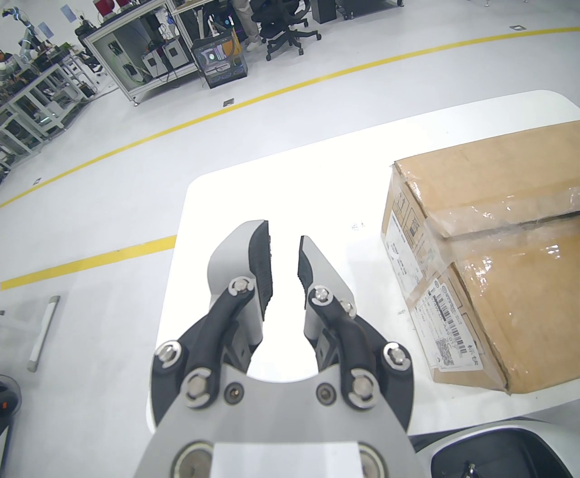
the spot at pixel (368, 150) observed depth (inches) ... 19.6
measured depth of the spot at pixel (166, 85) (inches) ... 112.8
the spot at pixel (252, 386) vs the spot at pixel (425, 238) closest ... spot at pixel (252, 386)
